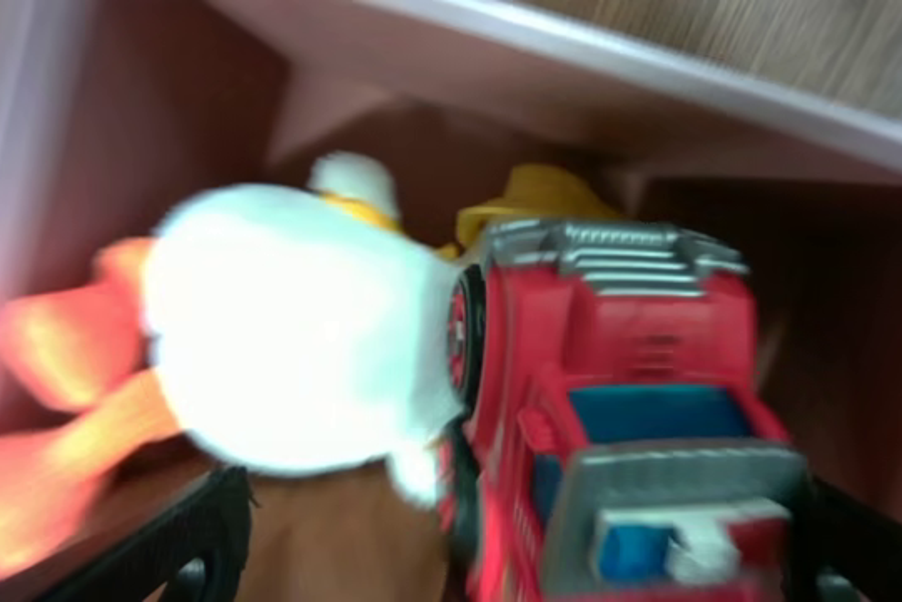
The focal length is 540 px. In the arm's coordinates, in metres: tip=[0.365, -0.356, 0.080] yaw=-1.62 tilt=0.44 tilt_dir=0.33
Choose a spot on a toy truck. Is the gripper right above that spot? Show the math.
Toy truck: pixel (625, 474)
Going straight down, the gripper lands at: (555, 392)
Offset right in the picture ≈ 0.019 m
Offset up in the picture ≈ 0.012 m, ignoring height (the point only appears below the landing spot because of the viewpoint)
Picture right, in the arm's axes = (cos(yaw), sin(yaw)) = (cos(-1.62), sin(-1.62)) = (-0.049, -0.999)
Picture up, in the arm's axes = (-sin(yaw), cos(yaw)) = (0.999, -0.049)
Move = offset right × picture right + offset up × picture up = 0.019 × (-0.049, -0.999) + 0.012 × (0.999, -0.049) = (0.011, -0.020) m
Goal = tip + move = (0.365, -0.356) + (0.011, -0.020) = (0.376, -0.376) m
Distance to move = √(0.011² + (-0.020)²) = 0.023 m
Lined up (within 0.02 m)? 0.023 ≥ 0.02, so no
